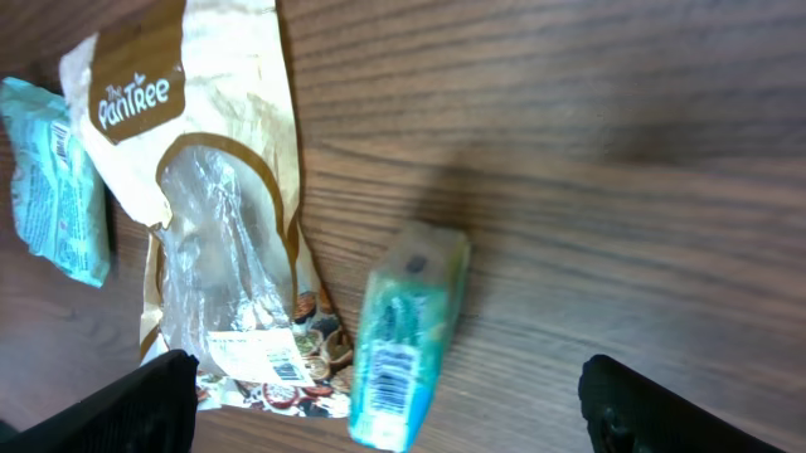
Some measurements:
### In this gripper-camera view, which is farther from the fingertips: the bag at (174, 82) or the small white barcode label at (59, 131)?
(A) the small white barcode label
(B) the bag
(A)

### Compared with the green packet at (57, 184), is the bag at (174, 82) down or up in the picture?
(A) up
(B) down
(A)

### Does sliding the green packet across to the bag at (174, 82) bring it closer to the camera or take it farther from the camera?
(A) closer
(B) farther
(A)

